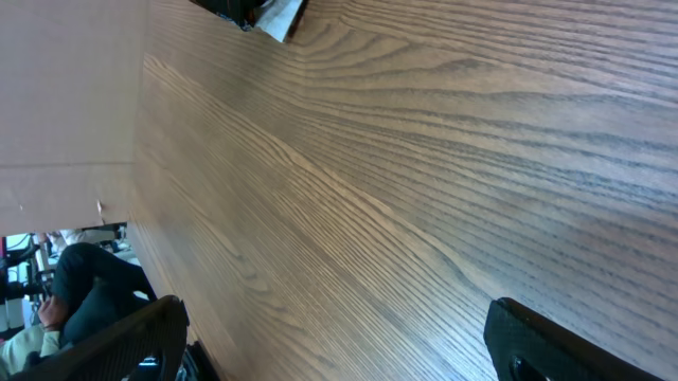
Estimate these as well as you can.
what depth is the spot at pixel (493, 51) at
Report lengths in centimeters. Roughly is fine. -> 21 centimeters
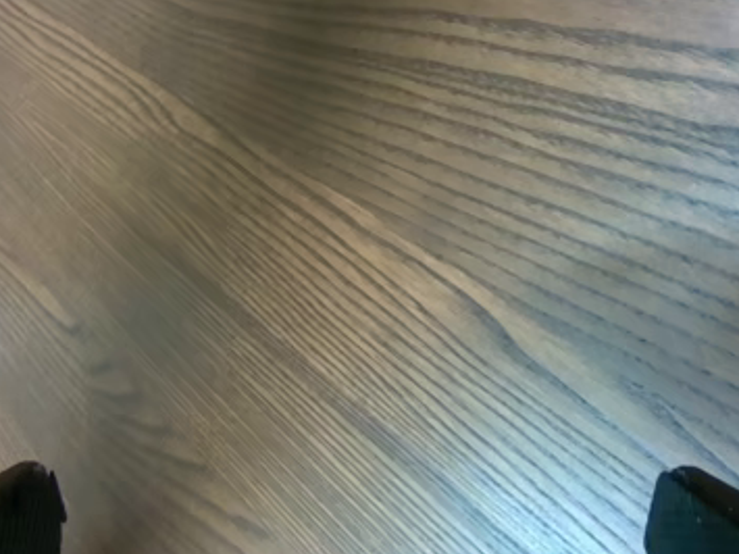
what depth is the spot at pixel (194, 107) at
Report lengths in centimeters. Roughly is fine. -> 32 centimeters
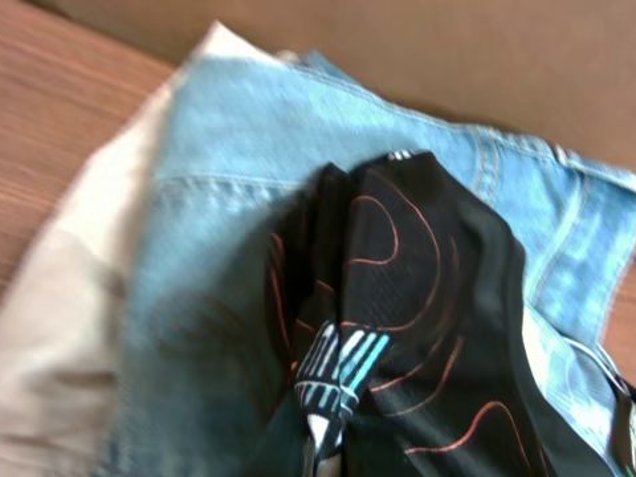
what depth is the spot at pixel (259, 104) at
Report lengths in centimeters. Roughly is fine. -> 18 centimeters
